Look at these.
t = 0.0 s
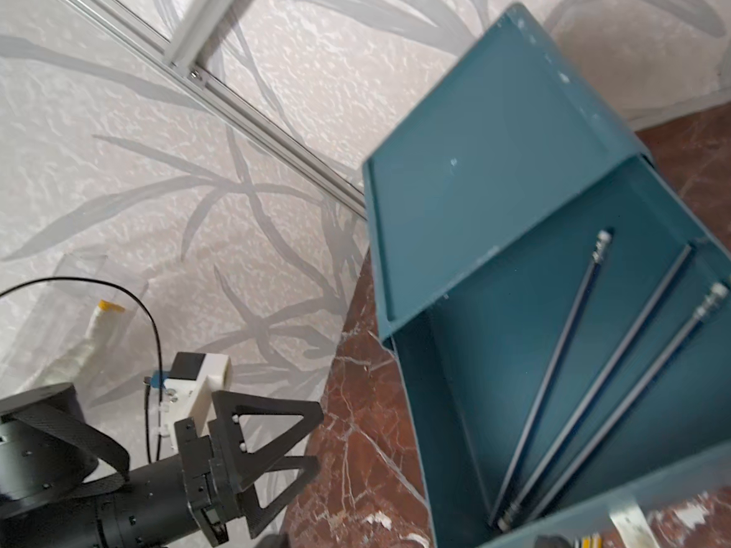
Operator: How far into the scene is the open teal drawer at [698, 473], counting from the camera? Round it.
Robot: 6 in
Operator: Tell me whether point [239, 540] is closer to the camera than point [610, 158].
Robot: no
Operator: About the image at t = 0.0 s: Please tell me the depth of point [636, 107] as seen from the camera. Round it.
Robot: 19 in
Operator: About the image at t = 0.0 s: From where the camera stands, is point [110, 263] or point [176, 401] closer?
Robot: point [176, 401]
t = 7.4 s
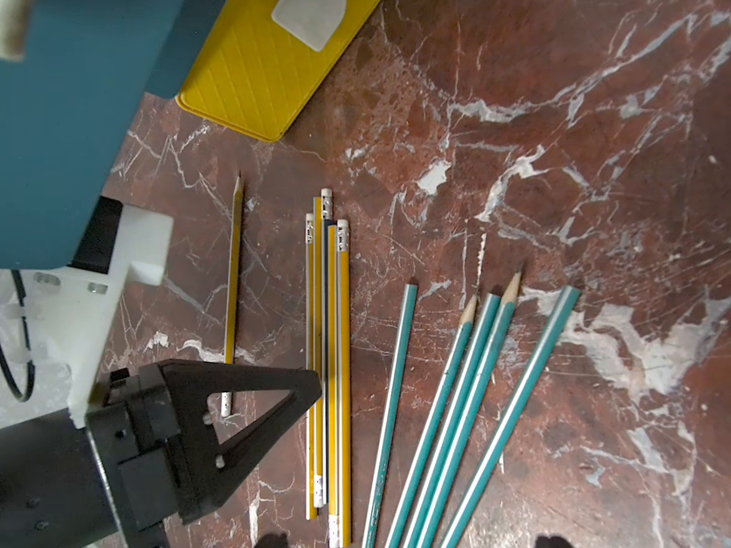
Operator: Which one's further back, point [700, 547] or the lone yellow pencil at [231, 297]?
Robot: the lone yellow pencil at [231, 297]
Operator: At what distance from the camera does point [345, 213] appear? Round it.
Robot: 11 in
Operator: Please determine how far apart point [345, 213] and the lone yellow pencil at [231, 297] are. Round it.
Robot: 5 in
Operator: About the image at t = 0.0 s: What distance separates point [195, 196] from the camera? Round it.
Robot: 28 in
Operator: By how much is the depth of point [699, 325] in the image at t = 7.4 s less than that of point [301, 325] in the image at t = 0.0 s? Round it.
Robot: 25 in
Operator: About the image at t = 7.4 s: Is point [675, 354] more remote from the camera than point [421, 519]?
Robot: no
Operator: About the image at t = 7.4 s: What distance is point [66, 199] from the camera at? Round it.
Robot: 6 in
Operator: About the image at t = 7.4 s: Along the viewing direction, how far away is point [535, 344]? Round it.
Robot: 7 in
